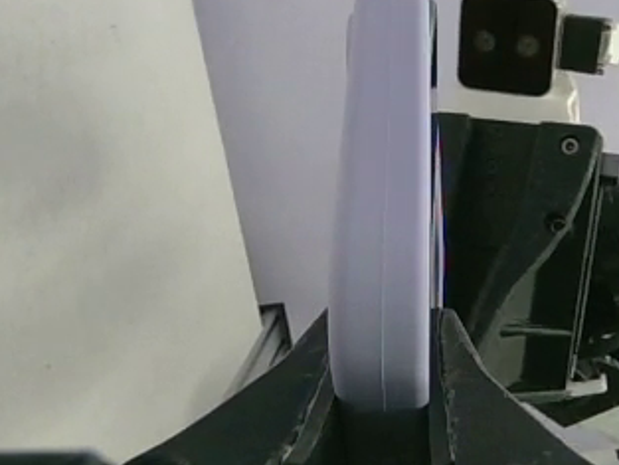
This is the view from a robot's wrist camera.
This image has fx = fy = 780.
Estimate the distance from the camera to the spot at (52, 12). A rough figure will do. About 501 millimetres.
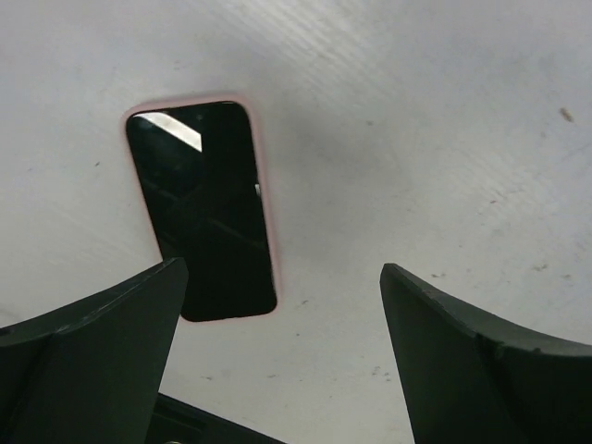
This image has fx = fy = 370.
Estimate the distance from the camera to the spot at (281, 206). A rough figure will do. About 236 millimetres.
